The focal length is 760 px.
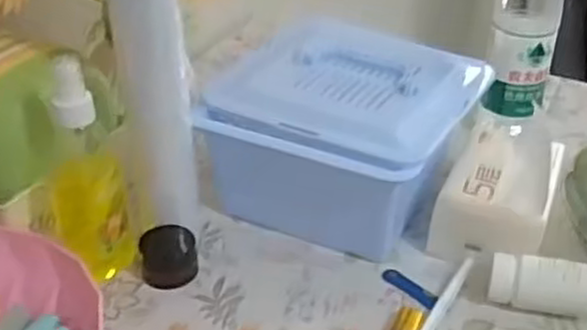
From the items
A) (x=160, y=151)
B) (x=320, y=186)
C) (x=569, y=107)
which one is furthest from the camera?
(x=569, y=107)

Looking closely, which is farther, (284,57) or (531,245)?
(284,57)

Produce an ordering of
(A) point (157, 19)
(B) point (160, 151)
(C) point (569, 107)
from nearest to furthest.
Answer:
(A) point (157, 19), (B) point (160, 151), (C) point (569, 107)

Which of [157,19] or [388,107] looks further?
[388,107]

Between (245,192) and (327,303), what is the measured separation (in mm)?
141

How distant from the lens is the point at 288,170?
0.68 meters

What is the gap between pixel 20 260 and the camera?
58.2 cm

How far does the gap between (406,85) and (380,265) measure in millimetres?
157

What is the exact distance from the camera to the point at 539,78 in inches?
29.18

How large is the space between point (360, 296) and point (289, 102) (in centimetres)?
17.5

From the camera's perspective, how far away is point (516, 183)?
0.62 metres

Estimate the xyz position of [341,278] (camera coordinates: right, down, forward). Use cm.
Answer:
(3.9, 9.3, 61.9)

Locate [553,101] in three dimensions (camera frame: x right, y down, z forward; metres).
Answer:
(0.305, -0.075, 0.883)

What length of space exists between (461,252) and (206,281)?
0.696ft

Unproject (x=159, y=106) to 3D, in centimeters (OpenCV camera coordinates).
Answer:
(-10.2, -4.4, 59.2)

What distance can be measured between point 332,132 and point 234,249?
0.441ft

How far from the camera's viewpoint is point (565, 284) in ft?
1.85

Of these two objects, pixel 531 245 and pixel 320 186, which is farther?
pixel 320 186

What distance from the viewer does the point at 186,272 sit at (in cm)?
61.5

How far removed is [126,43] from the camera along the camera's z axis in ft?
1.83

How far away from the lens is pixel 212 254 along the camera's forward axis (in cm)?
64.7

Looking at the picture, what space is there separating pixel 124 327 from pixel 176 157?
0.455 feet

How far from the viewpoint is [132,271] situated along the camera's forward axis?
2.090 ft
